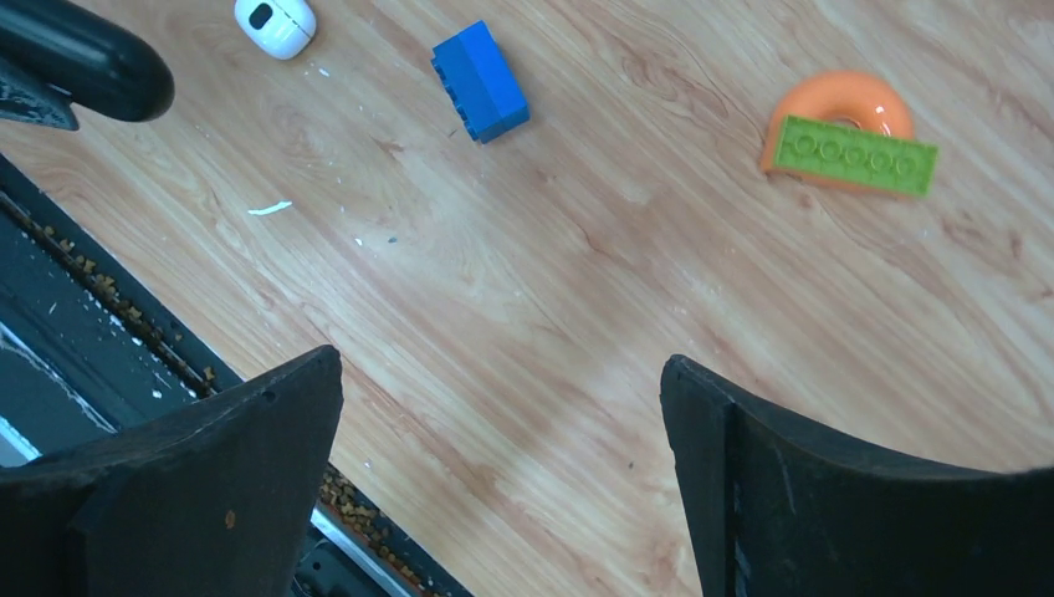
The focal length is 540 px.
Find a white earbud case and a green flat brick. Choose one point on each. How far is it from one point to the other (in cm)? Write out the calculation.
White earbud case: pixel (275, 24), depth ~ 36.4 cm
Green flat brick: pixel (852, 153), depth ~ 33.9 cm
Offset in the image plane ~ 39.3 cm
Depth offset = 36.4 - 33.9 = 2.5 cm
Total distance = sqrt(offset in the image plane**2 + depth offset**2) = sqrt(39.3**2 + 2.5**2) = 39.4 cm
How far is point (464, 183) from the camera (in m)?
0.382
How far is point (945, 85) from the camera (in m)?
0.359
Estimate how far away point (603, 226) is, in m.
0.377
